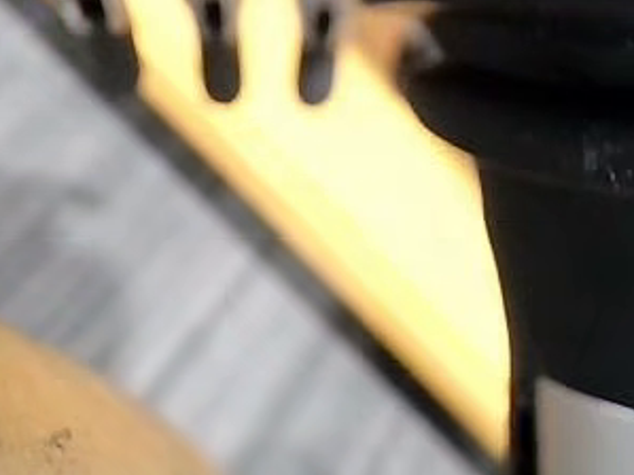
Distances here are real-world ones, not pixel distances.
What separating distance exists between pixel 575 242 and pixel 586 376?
15 millimetres

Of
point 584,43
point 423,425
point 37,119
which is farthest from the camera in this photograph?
point 423,425

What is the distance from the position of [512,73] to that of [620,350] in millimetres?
29

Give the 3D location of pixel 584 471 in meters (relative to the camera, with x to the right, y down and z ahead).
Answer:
(0.028, 0.025, 0.072)

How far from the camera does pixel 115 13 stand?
0.14 meters

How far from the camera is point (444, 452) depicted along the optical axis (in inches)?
30.94

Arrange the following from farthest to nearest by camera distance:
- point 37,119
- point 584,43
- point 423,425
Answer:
point 423,425 > point 37,119 > point 584,43

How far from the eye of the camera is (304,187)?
0.50 meters

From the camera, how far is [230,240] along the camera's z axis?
2.241 feet

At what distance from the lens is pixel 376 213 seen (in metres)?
0.52

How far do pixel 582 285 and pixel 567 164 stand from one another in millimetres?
14

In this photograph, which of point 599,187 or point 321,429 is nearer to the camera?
point 599,187

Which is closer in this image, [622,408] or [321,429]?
[622,408]

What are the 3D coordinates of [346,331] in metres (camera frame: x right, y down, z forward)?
(0.033, 0.107, 0.743)

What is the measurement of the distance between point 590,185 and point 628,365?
0.064ft

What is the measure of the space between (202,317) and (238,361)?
60 millimetres

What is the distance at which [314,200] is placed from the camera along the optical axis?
505 millimetres

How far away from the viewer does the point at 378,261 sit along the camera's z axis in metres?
0.52

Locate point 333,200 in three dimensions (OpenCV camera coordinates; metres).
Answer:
(0.013, -0.029, 0.504)

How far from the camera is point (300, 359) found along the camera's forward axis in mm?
702

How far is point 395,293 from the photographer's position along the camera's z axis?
0.53 m

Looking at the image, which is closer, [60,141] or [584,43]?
[584,43]
